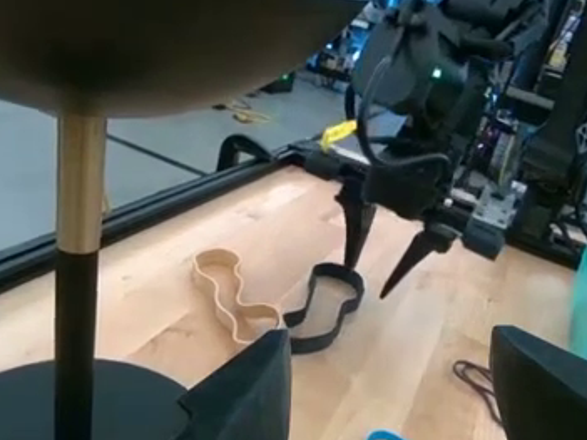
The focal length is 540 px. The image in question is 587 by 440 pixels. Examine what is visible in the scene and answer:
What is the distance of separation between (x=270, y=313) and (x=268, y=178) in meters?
0.329

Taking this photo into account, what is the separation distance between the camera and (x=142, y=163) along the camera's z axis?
9.841 ft

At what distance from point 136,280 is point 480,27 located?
13.25 inches

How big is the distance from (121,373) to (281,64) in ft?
0.772

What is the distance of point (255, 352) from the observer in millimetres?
93

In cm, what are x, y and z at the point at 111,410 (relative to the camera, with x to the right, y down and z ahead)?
(-9.6, 10.2, 29.0)

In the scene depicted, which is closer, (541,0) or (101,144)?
(101,144)

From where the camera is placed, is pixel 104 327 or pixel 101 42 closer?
pixel 101 42

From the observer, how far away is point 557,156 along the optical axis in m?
0.657

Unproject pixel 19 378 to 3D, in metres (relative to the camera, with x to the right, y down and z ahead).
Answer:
(-0.147, 0.086, 0.298)

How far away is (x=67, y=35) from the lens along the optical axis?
0.113 metres

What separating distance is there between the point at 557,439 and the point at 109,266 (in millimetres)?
435

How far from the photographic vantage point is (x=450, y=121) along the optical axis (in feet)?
1.355

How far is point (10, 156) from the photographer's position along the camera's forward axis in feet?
9.062

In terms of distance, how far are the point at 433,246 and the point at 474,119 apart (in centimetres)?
10.6

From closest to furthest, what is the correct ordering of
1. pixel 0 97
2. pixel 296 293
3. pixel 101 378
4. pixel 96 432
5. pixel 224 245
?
pixel 0 97
pixel 96 432
pixel 101 378
pixel 296 293
pixel 224 245

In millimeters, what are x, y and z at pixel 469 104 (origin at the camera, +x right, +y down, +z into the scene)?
(136, -89, 414)

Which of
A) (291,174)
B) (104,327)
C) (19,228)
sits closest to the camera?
(104,327)

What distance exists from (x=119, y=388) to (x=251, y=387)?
256mm

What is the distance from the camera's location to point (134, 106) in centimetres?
14.3

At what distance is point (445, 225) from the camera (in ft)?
1.442

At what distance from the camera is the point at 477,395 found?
1.339 ft

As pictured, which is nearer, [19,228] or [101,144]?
[101,144]
